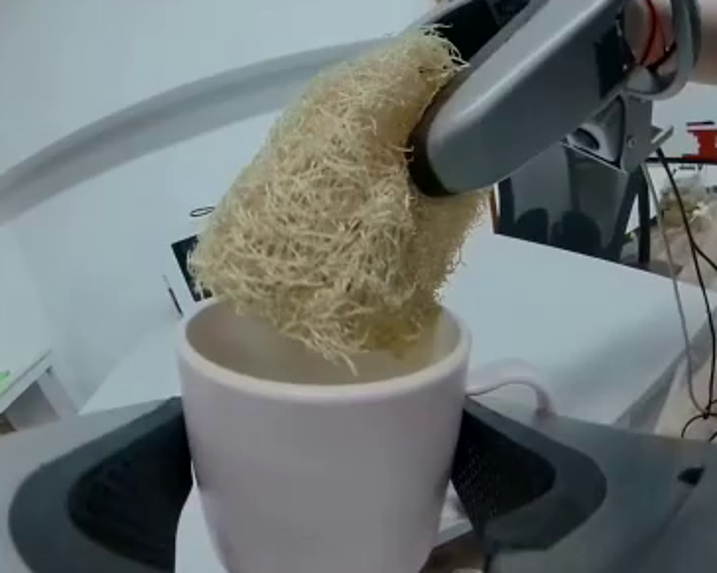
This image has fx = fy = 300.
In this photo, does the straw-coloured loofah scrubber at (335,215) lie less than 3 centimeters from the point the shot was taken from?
no
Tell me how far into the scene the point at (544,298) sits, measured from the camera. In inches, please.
16.8 inches
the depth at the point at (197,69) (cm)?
76.8 centimeters
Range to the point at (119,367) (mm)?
561 millimeters
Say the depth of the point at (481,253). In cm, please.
64.9 centimeters
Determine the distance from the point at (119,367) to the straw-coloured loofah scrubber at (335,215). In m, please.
0.776 meters
